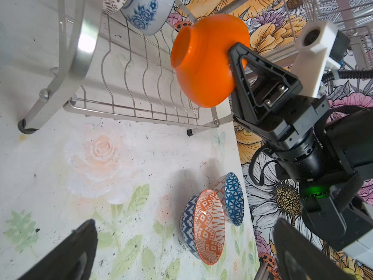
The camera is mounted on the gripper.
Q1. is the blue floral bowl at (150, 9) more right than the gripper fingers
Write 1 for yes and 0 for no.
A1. 0

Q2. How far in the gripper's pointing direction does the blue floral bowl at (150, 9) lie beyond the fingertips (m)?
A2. That'd be 0.214m.

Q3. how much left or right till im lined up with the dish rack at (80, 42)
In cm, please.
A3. Close to 6.3cm left.

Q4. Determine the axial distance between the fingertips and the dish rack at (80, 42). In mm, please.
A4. Looks like 61mm.

